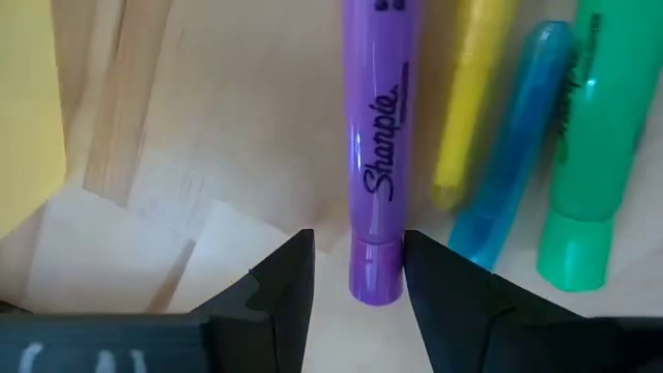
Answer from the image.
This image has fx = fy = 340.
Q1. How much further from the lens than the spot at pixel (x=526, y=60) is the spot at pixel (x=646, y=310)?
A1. around 45 mm

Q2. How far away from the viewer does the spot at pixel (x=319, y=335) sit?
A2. around 151 mm

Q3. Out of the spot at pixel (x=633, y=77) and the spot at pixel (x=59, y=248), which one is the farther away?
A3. the spot at pixel (x=59, y=248)

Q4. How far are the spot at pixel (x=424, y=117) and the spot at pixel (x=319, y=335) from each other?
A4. around 107 mm

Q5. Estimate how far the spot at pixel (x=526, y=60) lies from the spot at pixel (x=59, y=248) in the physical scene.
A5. around 179 mm

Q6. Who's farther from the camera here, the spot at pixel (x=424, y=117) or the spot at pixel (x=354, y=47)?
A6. the spot at pixel (x=424, y=117)

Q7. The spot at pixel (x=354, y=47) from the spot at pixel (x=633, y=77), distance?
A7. around 62 mm

